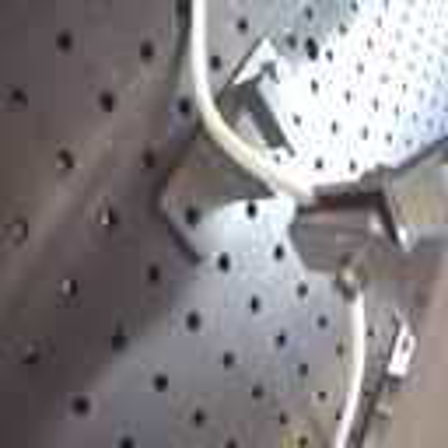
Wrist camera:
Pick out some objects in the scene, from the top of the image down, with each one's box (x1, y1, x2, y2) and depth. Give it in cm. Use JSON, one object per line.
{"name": "white cable", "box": [189, 0, 315, 206], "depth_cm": 12.7}
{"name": "metal bracket", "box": [158, 38, 290, 259], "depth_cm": 15.0}
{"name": "metal bracket", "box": [364, 322, 416, 448], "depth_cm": 25.9}

